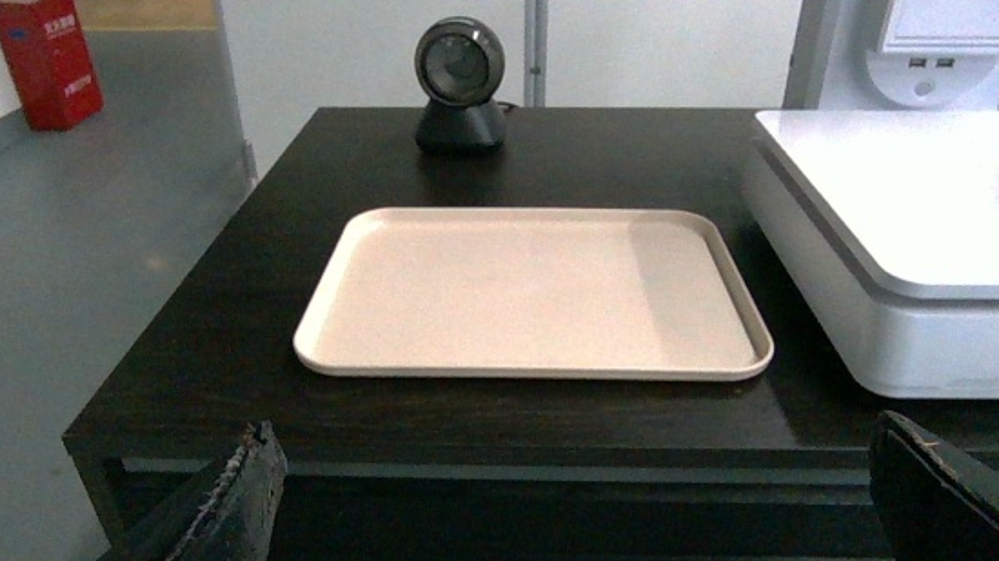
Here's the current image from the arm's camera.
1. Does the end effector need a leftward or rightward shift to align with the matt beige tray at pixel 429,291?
Left.
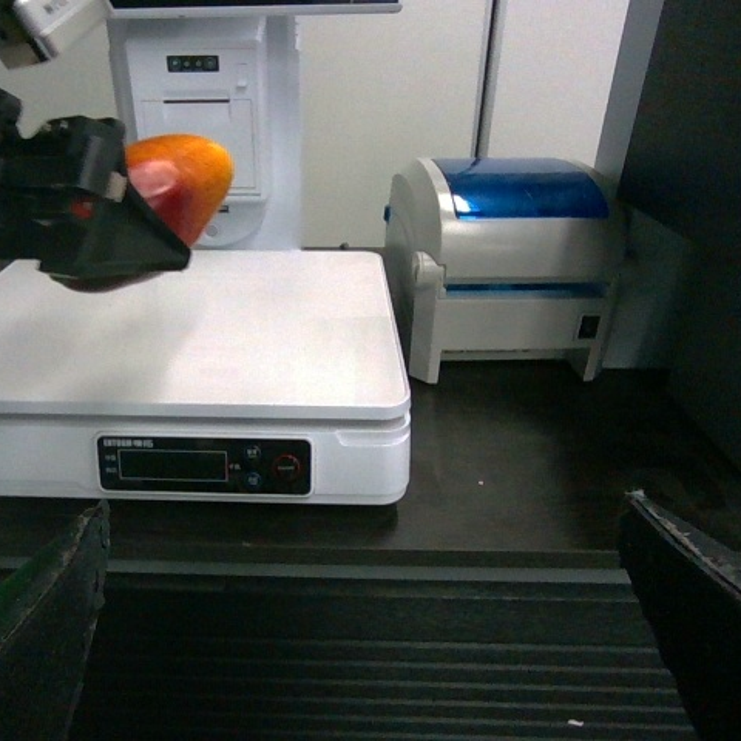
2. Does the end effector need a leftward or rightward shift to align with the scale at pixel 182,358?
Left.
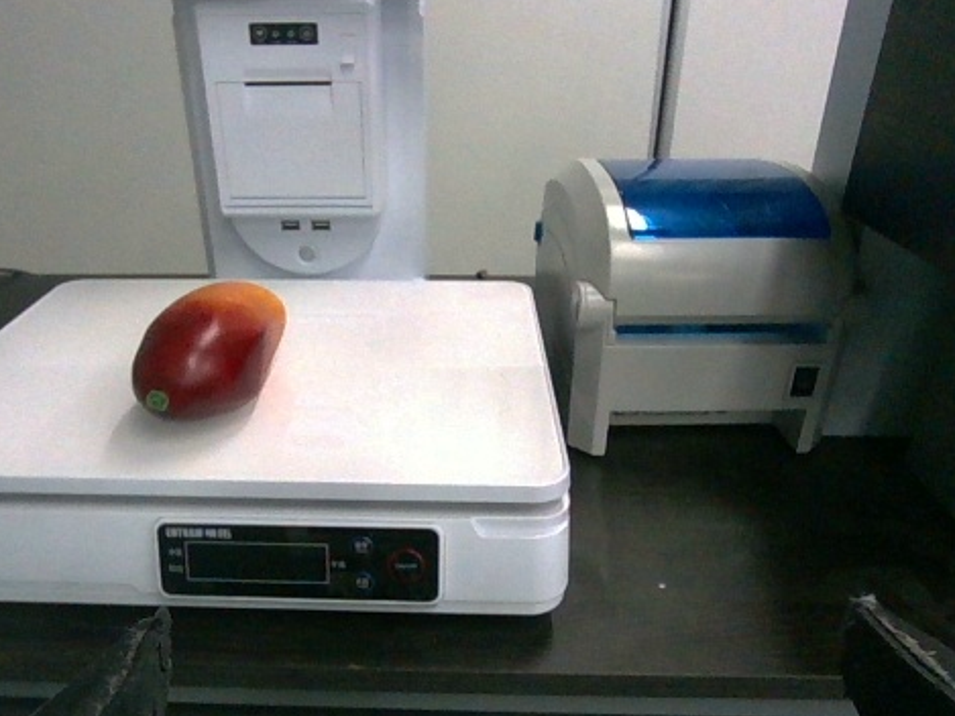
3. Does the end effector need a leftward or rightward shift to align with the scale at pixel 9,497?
Left.
